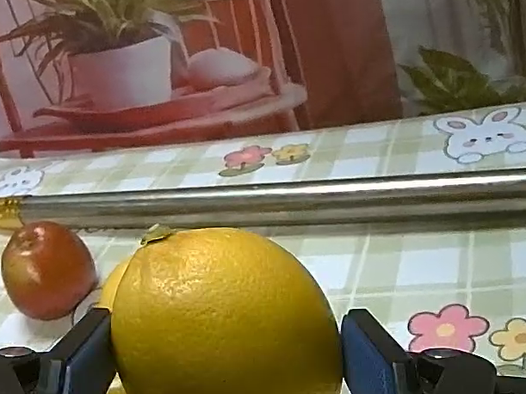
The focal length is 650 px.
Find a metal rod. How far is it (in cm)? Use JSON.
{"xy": [175, 206], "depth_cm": 46.4}
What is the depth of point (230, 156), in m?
0.57
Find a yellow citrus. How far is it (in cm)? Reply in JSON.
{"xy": [223, 329], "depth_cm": 11.2}
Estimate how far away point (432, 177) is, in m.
0.38
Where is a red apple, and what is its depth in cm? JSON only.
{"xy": [46, 263], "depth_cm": 39.6}
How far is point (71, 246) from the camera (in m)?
0.41
